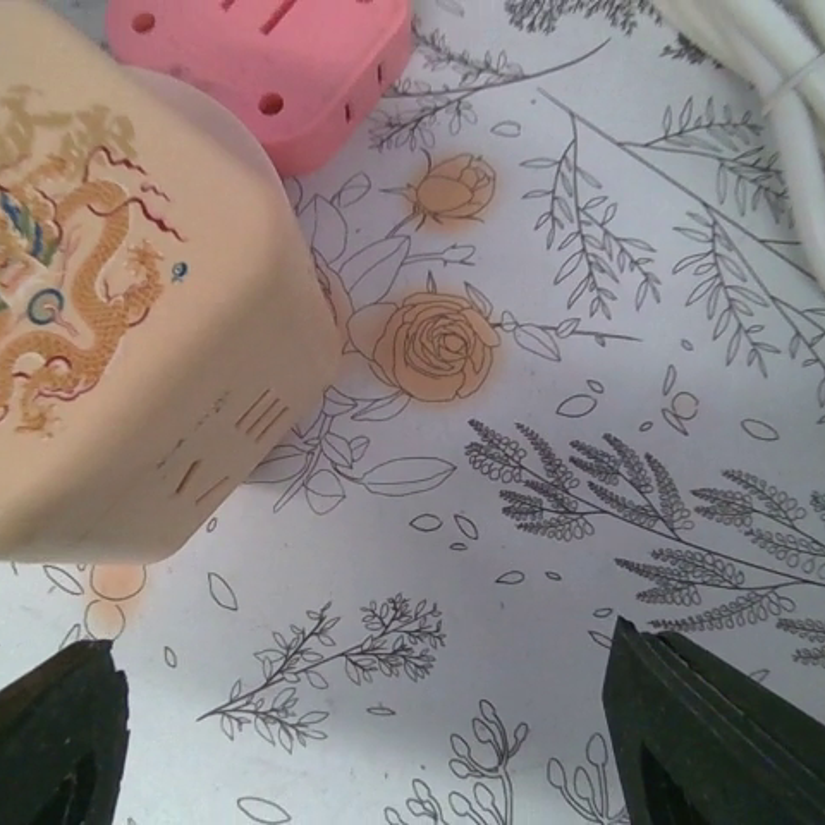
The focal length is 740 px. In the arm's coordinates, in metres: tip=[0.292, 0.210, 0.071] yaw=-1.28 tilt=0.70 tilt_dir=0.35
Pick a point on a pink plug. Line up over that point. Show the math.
Pink plug: pixel (299, 61)
Where the gripper would land: (399, 654)
Gap right in the picture ~ -0.021 m
Gap up in the picture ~ 0.132 m
Picture right, in the arm's axes = (cos(yaw), sin(yaw)) = (cos(-1.28), sin(-1.28)) = (0.287, -0.958)
Picture up, in the arm's axes = (-sin(yaw), cos(yaw)) = (0.958, 0.287)
Move = gap right * picture right + gap up * picture up = -0.021 * (0.287, -0.958) + 0.132 * (0.958, 0.287) = (0.120, 0.058) m
New position = tip + move = (0.292, 0.210) + (0.120, 0.058) = (0.412, 0.268) m
Length of the move = sqrt(0.120**2 + 0.058**2) = 0.133 m
Lined up to begin with (within 0.02 m)? 0.133 >= 0.02, so no
